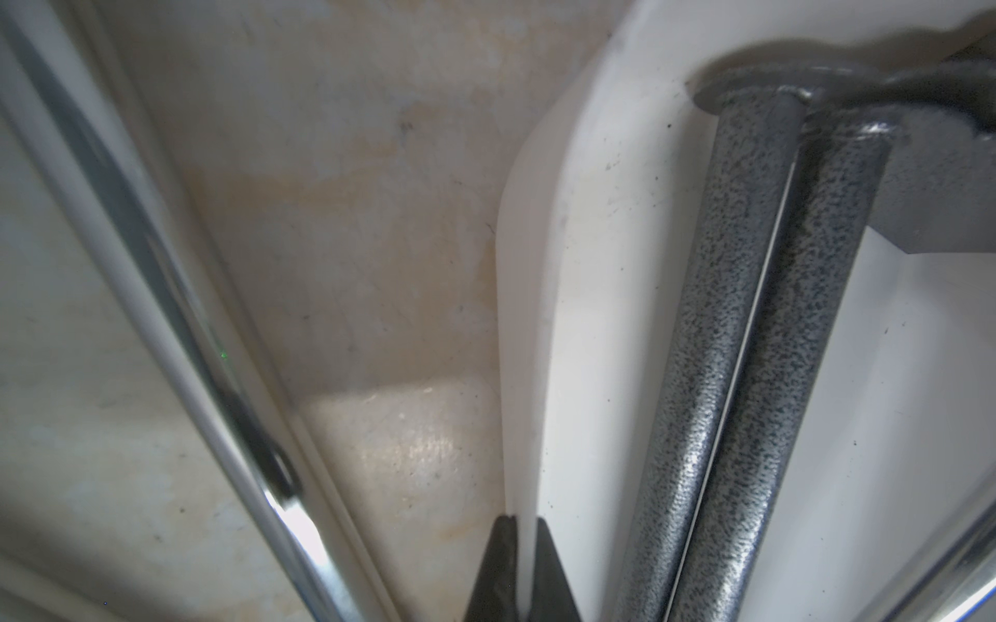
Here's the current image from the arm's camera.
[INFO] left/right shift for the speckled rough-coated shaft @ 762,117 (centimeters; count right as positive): +6
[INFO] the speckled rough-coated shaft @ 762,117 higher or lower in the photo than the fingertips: higher
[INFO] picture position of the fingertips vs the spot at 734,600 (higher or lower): higher
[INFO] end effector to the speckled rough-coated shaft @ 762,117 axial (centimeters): 4
